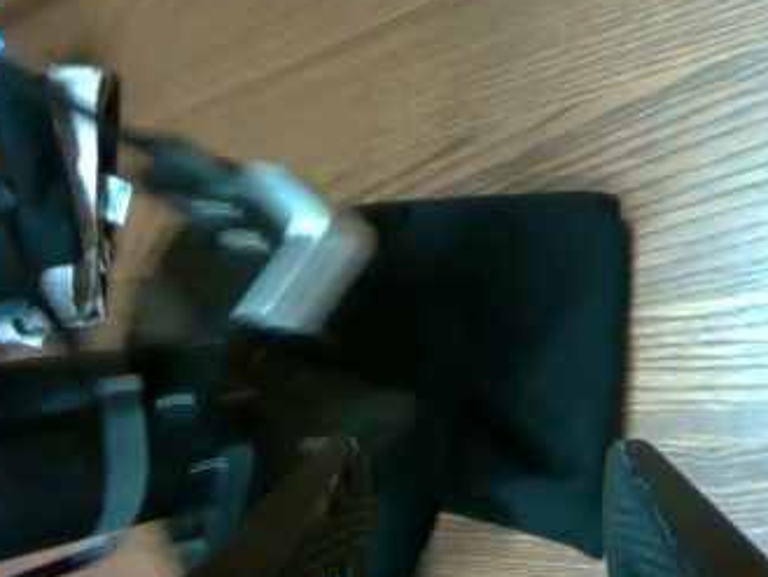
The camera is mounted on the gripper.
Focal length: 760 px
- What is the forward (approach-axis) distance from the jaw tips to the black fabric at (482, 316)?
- Roughly 0.303 m.
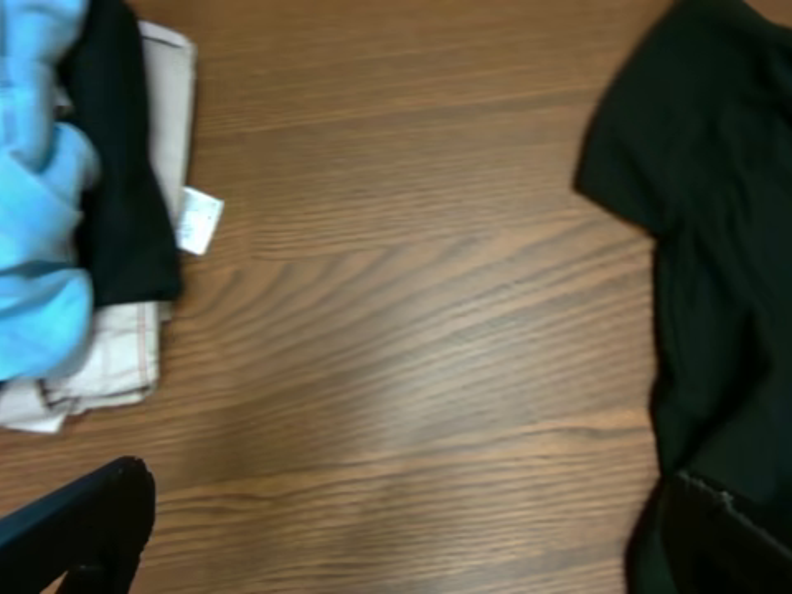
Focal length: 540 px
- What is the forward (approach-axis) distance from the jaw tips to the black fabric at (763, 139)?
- Roughly 0.293 m.
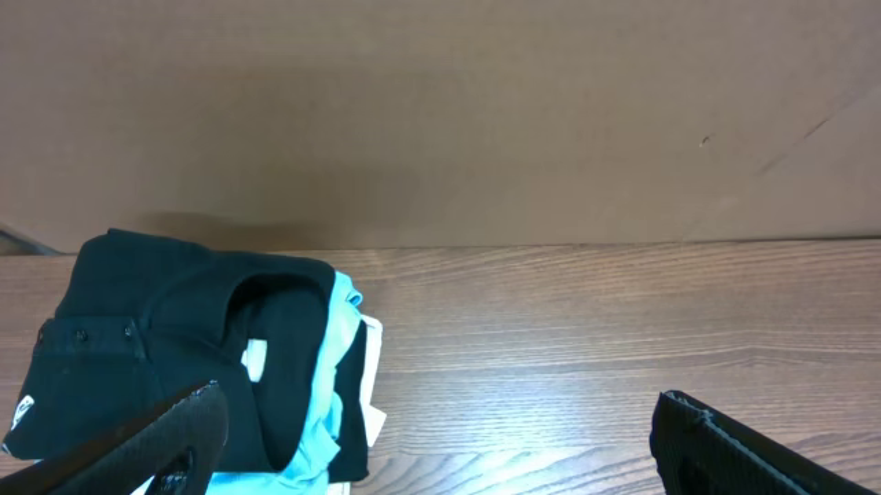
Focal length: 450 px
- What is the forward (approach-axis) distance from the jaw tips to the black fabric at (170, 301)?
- Roughly 0.209 m.
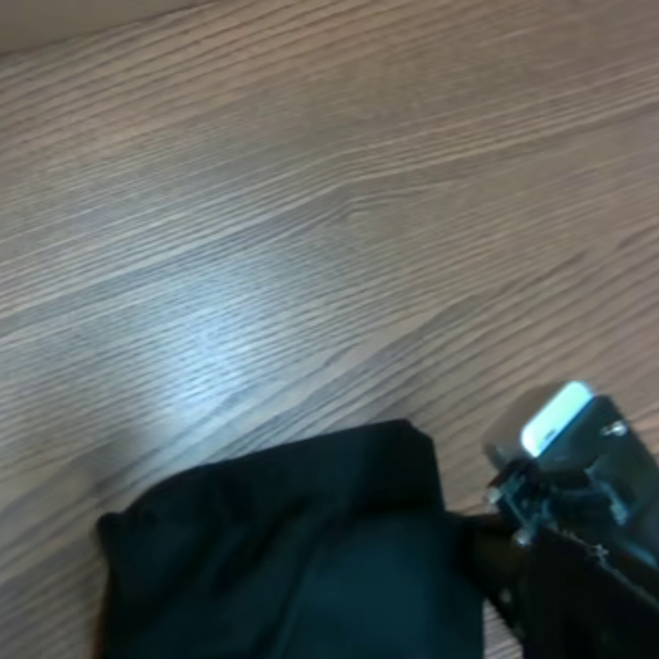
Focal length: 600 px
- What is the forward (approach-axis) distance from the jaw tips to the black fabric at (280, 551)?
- Roughly 0.160 m.
